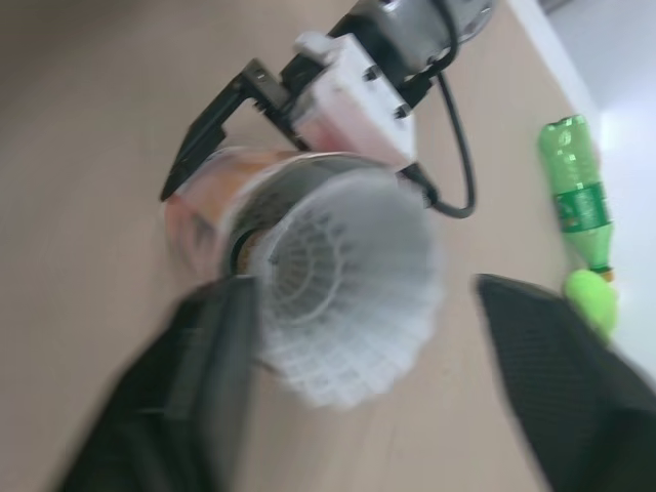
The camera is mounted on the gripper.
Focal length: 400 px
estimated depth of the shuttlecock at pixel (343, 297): 15 centimetres
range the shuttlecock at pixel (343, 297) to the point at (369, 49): 13 centimetres
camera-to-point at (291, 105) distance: 20 centimetres
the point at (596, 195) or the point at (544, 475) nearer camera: the point at (544, 475)
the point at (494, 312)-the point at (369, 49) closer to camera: the point at (494, 312)
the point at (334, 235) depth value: 15 centimetres
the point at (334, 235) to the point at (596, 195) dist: 53 centimetres
